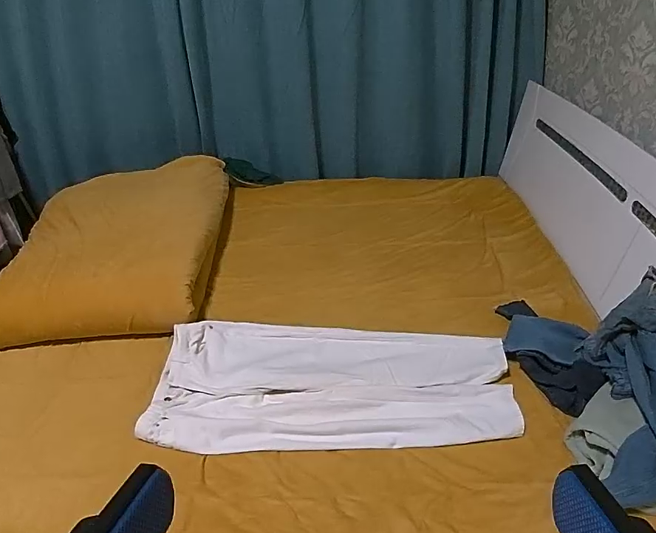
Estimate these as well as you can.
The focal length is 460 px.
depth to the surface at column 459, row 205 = 177.6 centimeters
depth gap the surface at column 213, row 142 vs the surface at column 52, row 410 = 92.9 centimeters
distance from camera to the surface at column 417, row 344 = 114.8 centimeters
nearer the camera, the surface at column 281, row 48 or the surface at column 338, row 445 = the surface at column 338, row 445
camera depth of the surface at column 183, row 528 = 76.8 centimeters
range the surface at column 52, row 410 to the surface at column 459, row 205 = 158.6 centimeters
